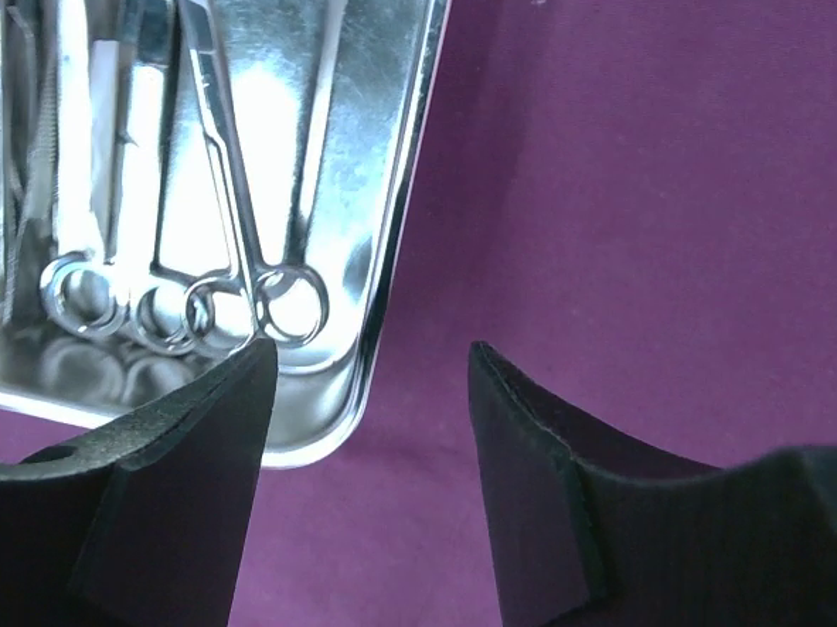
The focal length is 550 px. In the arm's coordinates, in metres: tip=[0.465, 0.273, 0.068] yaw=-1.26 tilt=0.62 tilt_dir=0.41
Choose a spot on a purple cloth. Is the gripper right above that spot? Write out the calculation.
Purple cloth: at (629, 217)
Going straight down, the gripper lands at: (383, 312)
Error right in the image ≈ 0.079 m
Error up in the image ≈ 0.032 m
Image right, in the arm's axes = (cos(yaw), sin(yaw)) = (cos(-1.26), sin(-1.26)) = (0.306, -0.952)
Image up, in the arm's axes = (-sin(yaw), cos(yaw)) = (0.952, 0.306)
Move = error right × image right + error up × image up = 0.079 × (0.306, -0.952) + 0.032 × (0.952, 0.306) = (0.055, -0.065) m
Target = tip + move = (0.465, 0.273) + (0.055, -0.065) = (0.520, 0.208) m
Length of the move = √(0.055² + (-0.065)²) = 0.085 m
Lined up (within 0.02 m)? 0.085 ≥ 0.02, so no
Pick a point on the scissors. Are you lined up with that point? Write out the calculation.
Scissors: at (251, 279)
Going straight down, the gripper lands at: (383, 312)
Error right in the image ≈ -0.045 m
Error up in the image ≈ 0.011 m
Image right, in the arm's axes = (cos(yaw), sin(yaw)) = (cos(-1.26), sin(-1.26)) = (0.306, -0.952)
Image up, in the arm's axes = (-sin(yaw), cos(yaw)) = (0.952, 0.306)
Move = error right × image right + error up × image up = -0.045 × (0.306, -0.952) + 0.011 × (0.952, 0.306) = (-0.003, 0.046) m
Target = tip + move = (0.465, 0.273) + (-0.003, 0.046) = (0.462, 0.319) m
Length of the move = √((-0.003)² + 0.046²) = 0.046 m
Lined up (within 0.02 m)? 0.046 ≥ 0.02, so no
